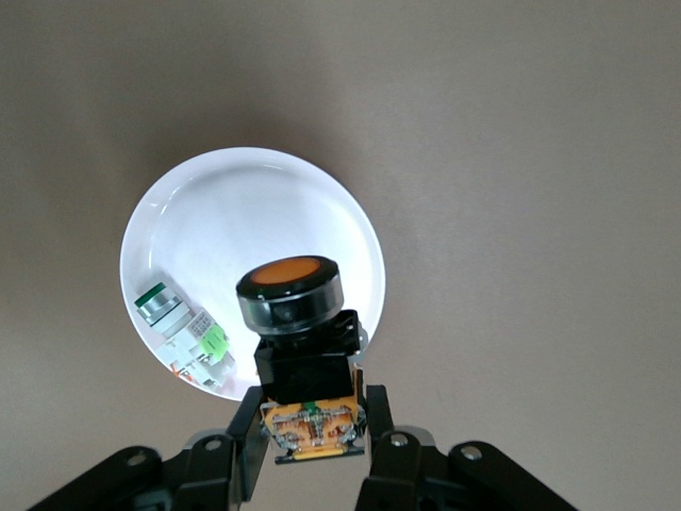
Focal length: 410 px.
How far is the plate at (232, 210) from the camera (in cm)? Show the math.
Actual size ≈ 17.9 cm
Edges: (131, 317), (363, 211)
Size in pixels = √((363 - 131)² + (317 - 211)²) = 255 px
Distance = focal length · actual size / size in pixels = 410 · 17.9 / 255 = 28.8 cm
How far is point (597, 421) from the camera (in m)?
0.33
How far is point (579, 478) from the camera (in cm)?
34.4
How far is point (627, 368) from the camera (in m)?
0.32
